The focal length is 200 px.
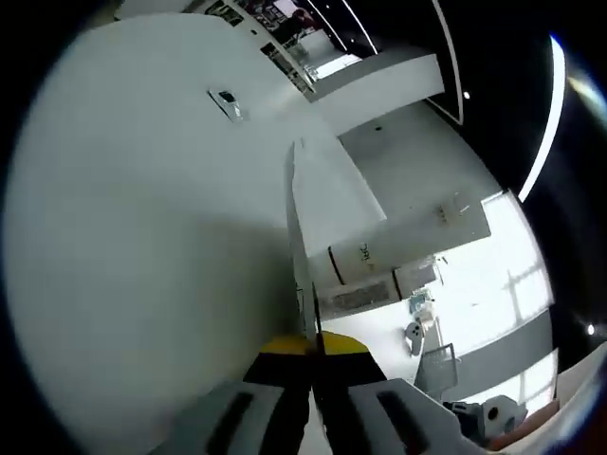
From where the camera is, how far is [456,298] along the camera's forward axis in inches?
73.04

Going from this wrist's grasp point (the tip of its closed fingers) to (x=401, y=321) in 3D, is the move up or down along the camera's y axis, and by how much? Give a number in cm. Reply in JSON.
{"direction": "down", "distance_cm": 22.7}

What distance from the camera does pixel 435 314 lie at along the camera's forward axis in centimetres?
123.9

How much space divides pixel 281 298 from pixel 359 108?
2803 mm

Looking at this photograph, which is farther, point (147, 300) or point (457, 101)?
point (457, 101)

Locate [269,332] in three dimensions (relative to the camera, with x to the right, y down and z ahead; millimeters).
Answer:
(-31, 66, 130)

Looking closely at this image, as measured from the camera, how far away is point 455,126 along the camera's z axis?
7.386ft

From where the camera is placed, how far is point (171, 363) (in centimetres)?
6.5

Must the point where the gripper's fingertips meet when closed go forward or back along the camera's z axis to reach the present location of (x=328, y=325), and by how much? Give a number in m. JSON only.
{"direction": "forward", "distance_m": 0.075}

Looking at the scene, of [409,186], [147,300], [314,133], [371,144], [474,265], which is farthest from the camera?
[371,144]

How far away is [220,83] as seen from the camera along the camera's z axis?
7.48 inches

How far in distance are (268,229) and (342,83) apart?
8.645ft

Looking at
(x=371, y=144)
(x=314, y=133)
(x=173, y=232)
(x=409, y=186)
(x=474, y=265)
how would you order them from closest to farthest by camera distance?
(x=173, y=232), (x=314, y=133), (x=474, y=265), (x=409, y=186), (x=371, y=144)

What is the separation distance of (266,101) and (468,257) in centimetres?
257.2

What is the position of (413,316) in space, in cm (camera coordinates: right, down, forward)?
(56.0, 42.5, 96.5)

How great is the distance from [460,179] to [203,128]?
3.003m

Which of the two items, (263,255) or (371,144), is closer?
(263,255)

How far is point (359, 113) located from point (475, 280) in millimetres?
2606

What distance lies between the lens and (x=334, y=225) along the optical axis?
0.342 meters

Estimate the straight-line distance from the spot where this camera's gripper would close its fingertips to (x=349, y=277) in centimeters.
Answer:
6.3

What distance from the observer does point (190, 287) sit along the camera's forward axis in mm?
94

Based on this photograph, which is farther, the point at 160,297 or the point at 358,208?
the point at 358,208

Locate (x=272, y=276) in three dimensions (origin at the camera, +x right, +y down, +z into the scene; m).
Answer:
(-0.032, 0.029, 0.158)

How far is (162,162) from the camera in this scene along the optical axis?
0.099 metres

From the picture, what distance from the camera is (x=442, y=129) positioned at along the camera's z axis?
7.777 feet

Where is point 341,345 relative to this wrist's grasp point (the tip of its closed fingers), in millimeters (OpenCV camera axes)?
(17, 1, -36)

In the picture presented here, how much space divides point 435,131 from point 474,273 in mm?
2238
